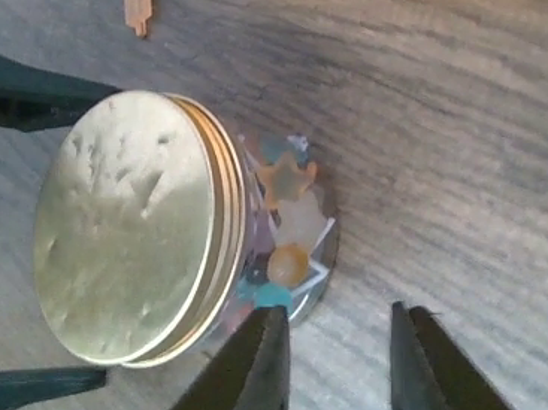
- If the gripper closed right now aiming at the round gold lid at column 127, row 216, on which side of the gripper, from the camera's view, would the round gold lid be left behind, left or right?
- Left
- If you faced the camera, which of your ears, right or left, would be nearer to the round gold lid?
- Right
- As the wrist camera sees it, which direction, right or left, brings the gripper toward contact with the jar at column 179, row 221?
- Left
